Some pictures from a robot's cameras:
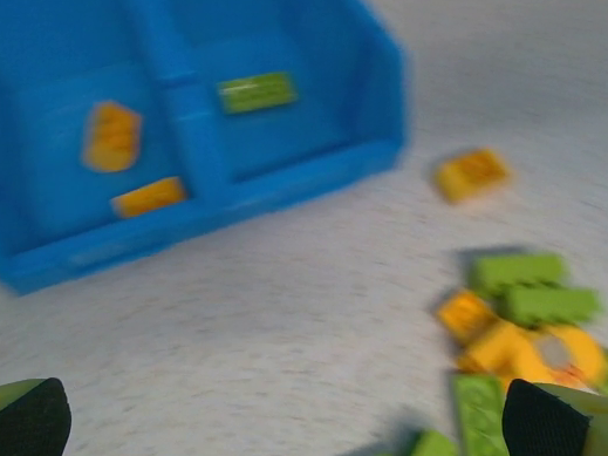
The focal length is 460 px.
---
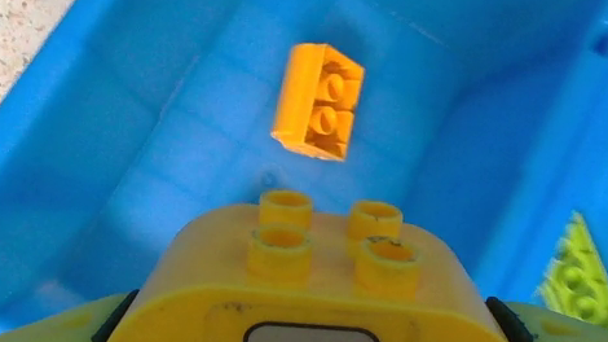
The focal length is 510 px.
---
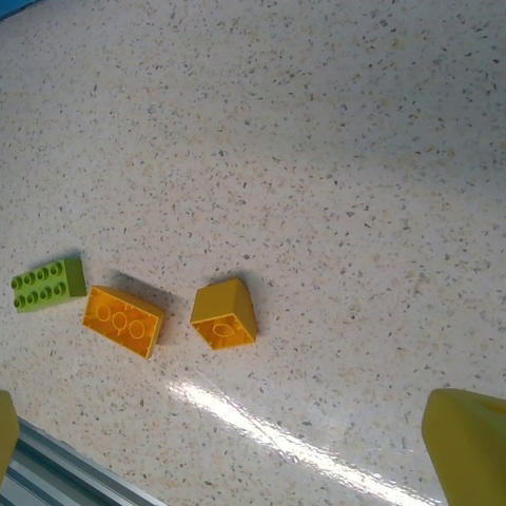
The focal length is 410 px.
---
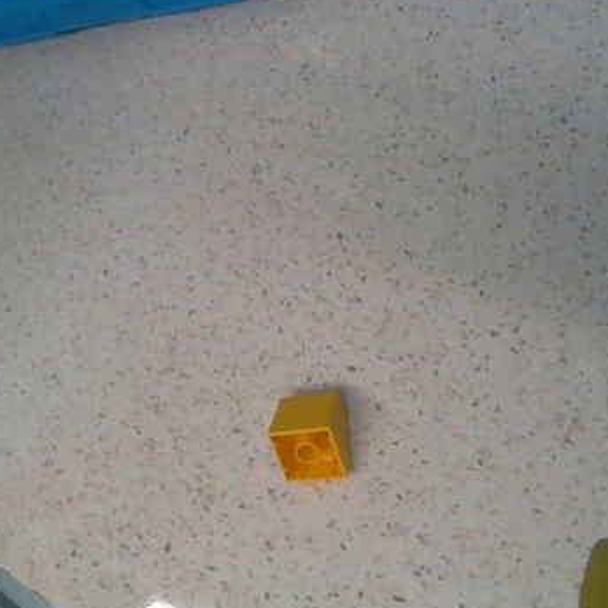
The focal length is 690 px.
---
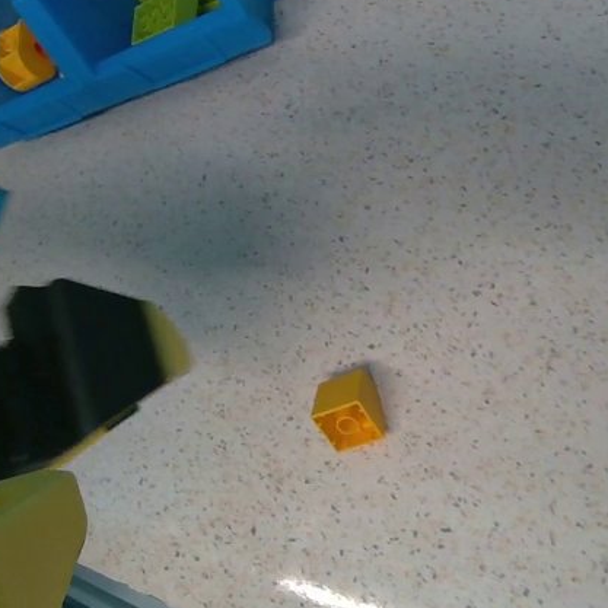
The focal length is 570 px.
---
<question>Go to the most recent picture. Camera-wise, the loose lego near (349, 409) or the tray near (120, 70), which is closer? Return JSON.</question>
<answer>{"result": "loose lego"}</answer>
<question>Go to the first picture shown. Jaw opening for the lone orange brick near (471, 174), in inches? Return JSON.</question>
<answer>{"result_in": 1.5}</answer>
